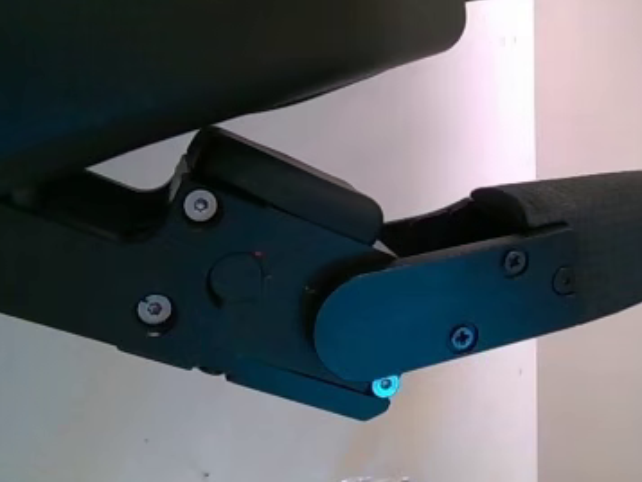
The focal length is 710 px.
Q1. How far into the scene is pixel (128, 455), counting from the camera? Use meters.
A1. I'd estimate 0.187 m.

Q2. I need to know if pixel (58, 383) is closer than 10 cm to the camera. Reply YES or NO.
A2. NO

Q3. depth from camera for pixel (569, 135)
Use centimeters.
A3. Looks like 52.1 cm.

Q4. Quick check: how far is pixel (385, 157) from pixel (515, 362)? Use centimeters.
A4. 23.8 cm or so.

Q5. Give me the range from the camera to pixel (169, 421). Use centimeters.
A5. 19.8 cm, roughly.

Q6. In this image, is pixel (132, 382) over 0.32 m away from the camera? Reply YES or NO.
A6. NO

